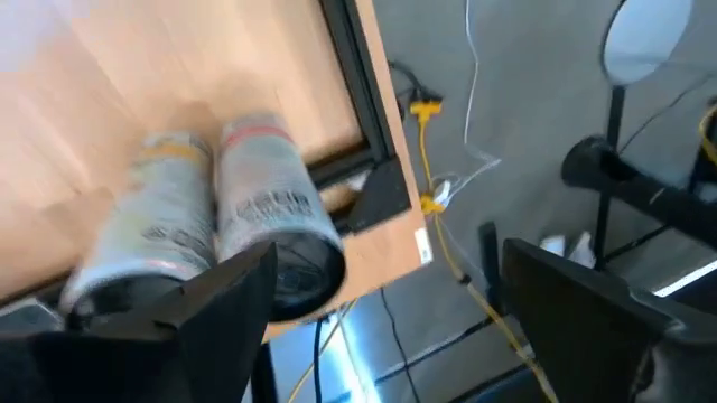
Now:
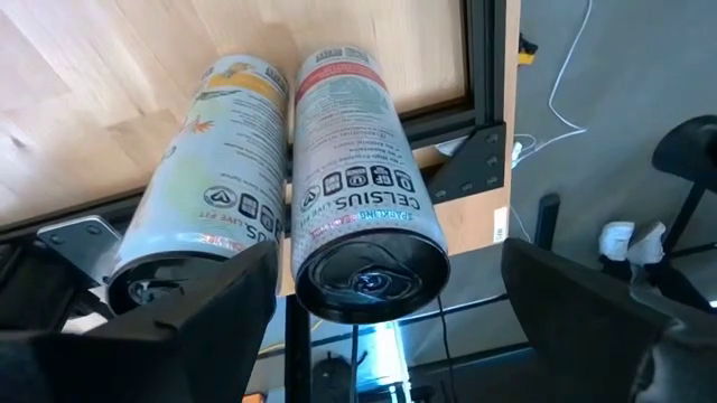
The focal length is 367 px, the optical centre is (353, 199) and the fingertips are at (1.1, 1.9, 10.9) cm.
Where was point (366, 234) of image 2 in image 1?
[272, 238]
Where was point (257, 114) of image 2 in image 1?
[185, 174]
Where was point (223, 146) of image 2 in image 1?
[158, 198]
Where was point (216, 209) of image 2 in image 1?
[155, 243]
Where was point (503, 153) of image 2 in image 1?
[404, 181]
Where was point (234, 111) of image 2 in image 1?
[165, 172]
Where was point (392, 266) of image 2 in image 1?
[300, 264]
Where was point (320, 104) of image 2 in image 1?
[235, 157]
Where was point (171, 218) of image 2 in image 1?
[118, 253]
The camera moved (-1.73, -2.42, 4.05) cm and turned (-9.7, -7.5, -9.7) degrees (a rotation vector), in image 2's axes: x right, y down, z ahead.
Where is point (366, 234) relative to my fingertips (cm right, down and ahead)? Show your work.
Same point in image 1: (272, 238)
Lens distortion: small
Corrected for the turn = (272, 238) rotated by (9.7, 7.5, 9.7) degrees = (321, 166)
Parallax in y = 166 - 234 = -68 px
Pixels from centre = 166 - 199 = -33 px
Depth = (focal length · move down - pixels from centre · move ahead) / parallax = (367 · (-2.42) - (-33) · 4.05) / (-68) = (-888.14 - (-133.65)) / (-68) = -754.49 / (-68) = 11.1 cm
Right of the camera = (x - centre x) · depth / focal length = (366 - 353) · 11.1 / 367 = 0.4 cm
Down from the camera = (y - centre y) · depth / focal length = (234 - 199) · 11.1 / 367 = 1.1 cm
From the fingertips = (right, down, depth) - fingertips = (0.4, 1.1, 11.1) - (1.1, 1.9, 10.9) = (-0.7, -0.8, 0.2) cm
Between the fingers? yes
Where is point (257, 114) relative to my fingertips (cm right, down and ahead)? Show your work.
Same point in image 1: (185, 174)
Lens distortion: small
Corrected for the turn = (185, 174) rotated by (9.7, 7.5, 9.7) degrees = (247, 89)
Parallax in y = 89 - 114 = -25 px
Pixels from centre = 89 - 199 = -110 px
Depth = (focal length · move down - pixels from centre · move ahead) / parallax = (367 · (-2.42) - (-110) · 4.05) / (-25) = (-888.14 - (-445.5)) / (-25) = -442.64 / (-25) = 17.7 cm
Right of the camera = (x - centre x) · depth / focal length = (257 - 353) · 17.7 / 367 = -4.6 cm
Down from the camera = (y - centre y) · depth / focal length = (114 - 199) · 17.7 / 367 = -4.1 cm
From the fingertips = (right, down, depth) - fingertips = (-4.6, -4.1, 17.7) - (1.1, 1.9, 10.9) = (-5.7, -6.0, 6.8) cm
Between the fingers? no
